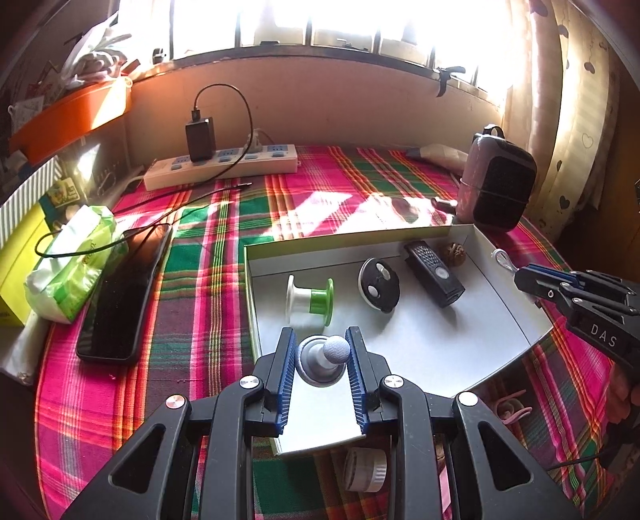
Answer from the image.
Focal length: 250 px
[INFO] the spot at pixel (487, 367) range from camera (millimeters): 157
[INFO] estimated 3D distance, the grey knob at (328, 353) to the spot at pixel (232, 160) (millimeters): 336
[INFO] the spot at pixel (440, 324) rearward offset from the grey knob at (328, 353) (millimeters): 87
[INFO] nearer of the spot at pixel (363, 130) and the spot at pixel (322, 177): spot at pixel (322, 177)
[INFO] the spot at pixel (447, 377) depth value (millimeters): 153
[INFO] estimated depth of the spot at pixel (239, 158) (millimeters): 322
[INFO] dist the spot at pixel (363, 130) to the spot at pixel (322, 177) (millimeters): 216
[INFO] range to the spot at pixel (232, 160) (millimeters): 330
